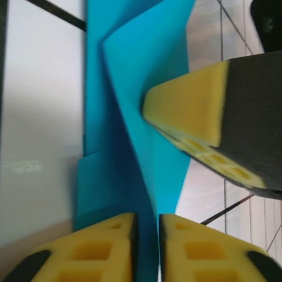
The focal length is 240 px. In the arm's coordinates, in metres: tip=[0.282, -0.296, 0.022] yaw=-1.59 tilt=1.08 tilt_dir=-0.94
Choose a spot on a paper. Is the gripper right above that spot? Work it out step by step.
Paper: pixel (133, 79)
Spot straight below the gripper: (144, 223)
Gap right in the picture ~ 0.006 m (measured parallel to the ground, though from here the point appears left of the landing spot)
Gap up in the picture ~ 0.061 m
Picture right, in the arm's axes = (cos(yaw), sin(yaw)) = (cos(-1.59), sin(-1.59)) = (-0.019, -1.000)
Picture up, in the arm's axes = (-sin(yaw), cos(yaw)) = (1.000, -0.019)
Move = gap right * picture right + gap up * picture up = 0.006 * (-0.019, -1.000) + 0.061 * (1.000, -0.019) = (0.061, -0.007) m
Target = tip + move = (0.282, -0.296) + (0.061, -0.007) = (0.343, -0.303) m
Distance to move = sqrt(0.061**2 + (-0.007)**2) = 0.061 m
Lined up (within 0.02 m)? 0.061 >= 0.02, so no
